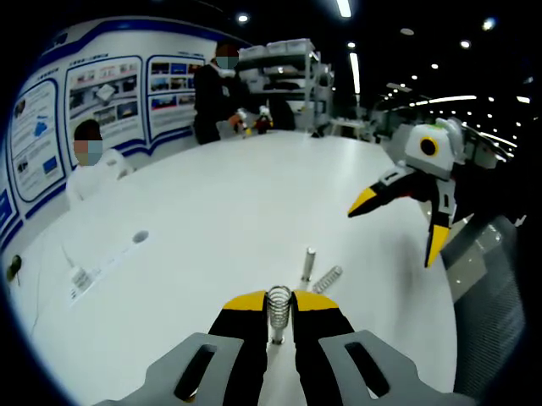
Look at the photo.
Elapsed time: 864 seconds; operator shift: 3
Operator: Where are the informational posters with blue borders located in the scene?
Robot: The posters are on the wall at the left, behind the people.
Operator: How far from the camera would you say the point at (355,193) is (centimeters)?
Robot: 48.2 cm
Operator: is the camera less than 20 cm away from the point at (320,198)
True or false?
Robot: false
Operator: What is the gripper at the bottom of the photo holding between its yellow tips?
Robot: A metal spring
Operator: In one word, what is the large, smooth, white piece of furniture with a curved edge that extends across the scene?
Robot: Table
Operator: What's the depth to the spring at (279,309) (centimeters)?
Robot: 10.5 cm
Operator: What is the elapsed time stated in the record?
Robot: 864 seconds
